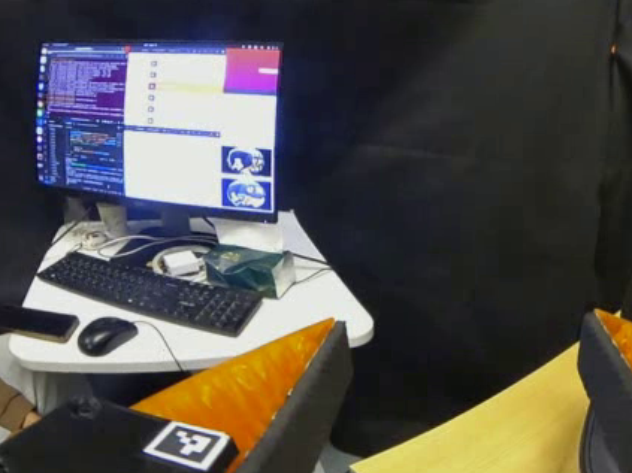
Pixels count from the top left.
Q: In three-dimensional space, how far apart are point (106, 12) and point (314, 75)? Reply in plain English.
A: It's about 41.9cm.
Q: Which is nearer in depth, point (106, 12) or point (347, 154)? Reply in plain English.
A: The nearer one is point (106, 12).
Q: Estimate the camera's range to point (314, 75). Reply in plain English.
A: 82.7cm, roughly.
